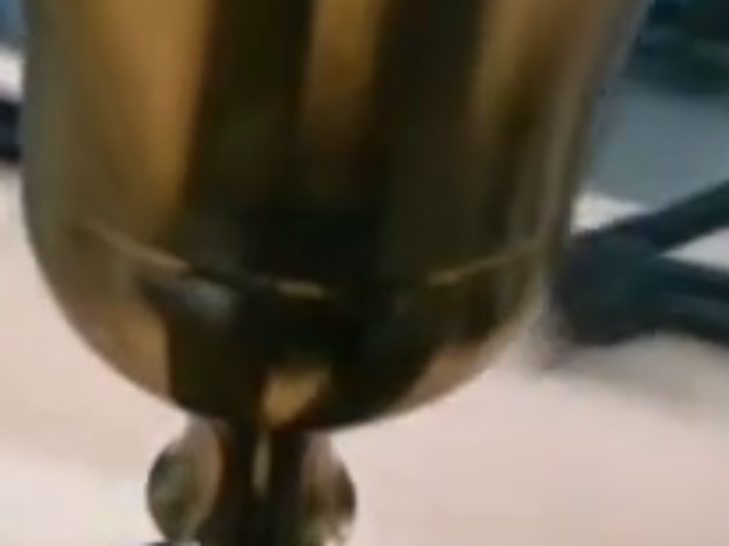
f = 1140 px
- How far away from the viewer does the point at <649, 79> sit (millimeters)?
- 3800mm.
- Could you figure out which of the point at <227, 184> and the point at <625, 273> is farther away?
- The point at <625, 273>.
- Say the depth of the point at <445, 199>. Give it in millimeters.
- 70mm.
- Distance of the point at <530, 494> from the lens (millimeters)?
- 329mm.
